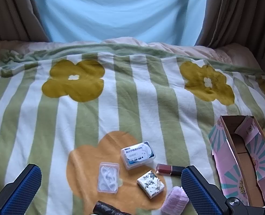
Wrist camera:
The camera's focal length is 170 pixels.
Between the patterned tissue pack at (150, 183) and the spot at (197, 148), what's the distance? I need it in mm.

~203 millimetres

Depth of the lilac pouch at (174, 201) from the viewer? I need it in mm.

~342 millimetres

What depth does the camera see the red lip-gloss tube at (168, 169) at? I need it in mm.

~435 millimetres

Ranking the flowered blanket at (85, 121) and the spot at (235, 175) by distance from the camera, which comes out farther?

the flowered blanket at (85, 121)

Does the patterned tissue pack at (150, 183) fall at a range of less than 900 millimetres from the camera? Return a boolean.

true

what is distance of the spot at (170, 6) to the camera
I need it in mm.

~949 millimetres

